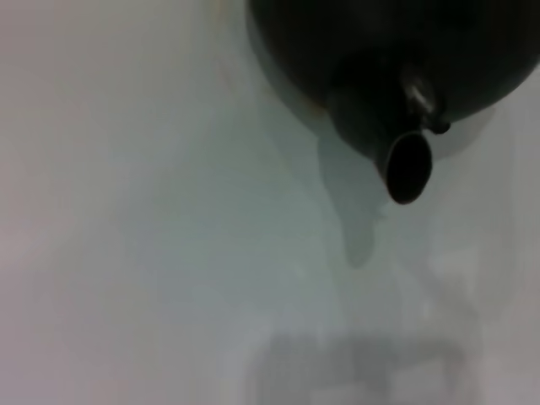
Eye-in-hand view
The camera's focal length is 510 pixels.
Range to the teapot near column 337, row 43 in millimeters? 163
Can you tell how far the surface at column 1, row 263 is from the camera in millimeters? 170
